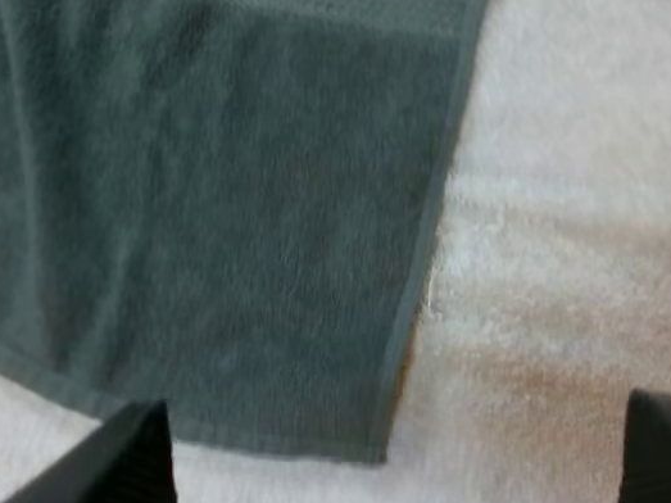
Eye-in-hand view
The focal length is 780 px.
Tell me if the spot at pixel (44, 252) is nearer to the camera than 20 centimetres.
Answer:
No.
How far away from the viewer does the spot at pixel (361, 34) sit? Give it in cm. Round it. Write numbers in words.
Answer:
Forty centimetres.
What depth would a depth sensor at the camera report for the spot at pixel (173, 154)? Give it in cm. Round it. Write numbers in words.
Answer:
Forty-one centimetres.
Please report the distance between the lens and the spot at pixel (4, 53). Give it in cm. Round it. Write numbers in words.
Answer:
Forty-three centimetres.
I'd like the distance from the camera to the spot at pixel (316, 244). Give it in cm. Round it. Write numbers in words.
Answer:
Thirty-nine centimetres.
